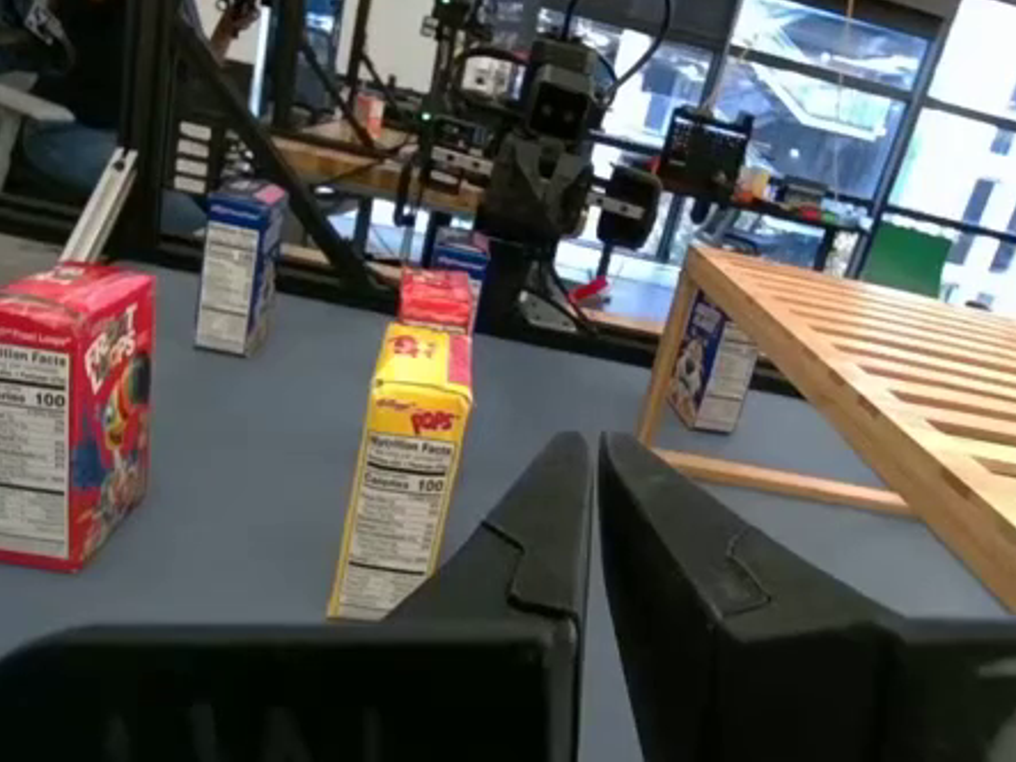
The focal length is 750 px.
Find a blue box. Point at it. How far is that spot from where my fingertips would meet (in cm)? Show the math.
Where the fingertips would meet: at (609, 473), depth ≈ 10.9 cm
Blue box: at (248, 203), depth ≈ 50.3 cm
Ahead = object depth − fingertip depth = 50.3 − 10.9 = 39.4 cm
Right of the fingertips ≈ -20.5 cm
Down from the fingertips ≈ -11.5 cm
Total distance = √(ahead² + right² + down²) = √(39.4² + (-20.5)² + (-11.5)²) = 45.9 cm
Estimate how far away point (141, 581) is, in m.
0.300
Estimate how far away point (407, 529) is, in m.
0.291
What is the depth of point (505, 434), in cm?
47.5
